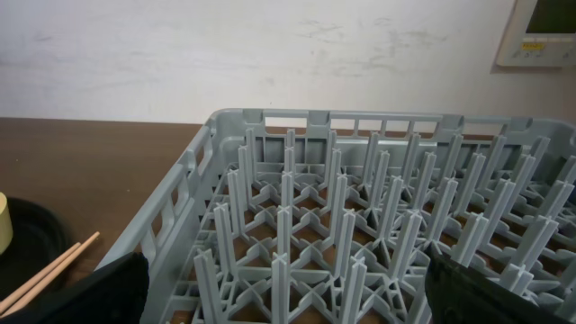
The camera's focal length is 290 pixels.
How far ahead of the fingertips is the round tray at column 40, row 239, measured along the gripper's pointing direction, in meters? Approx. 0.184 meters.
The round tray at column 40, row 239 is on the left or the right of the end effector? Left!
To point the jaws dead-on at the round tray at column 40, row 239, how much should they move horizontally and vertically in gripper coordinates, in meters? Left: 0.274 meters and down: 0.143 meters.
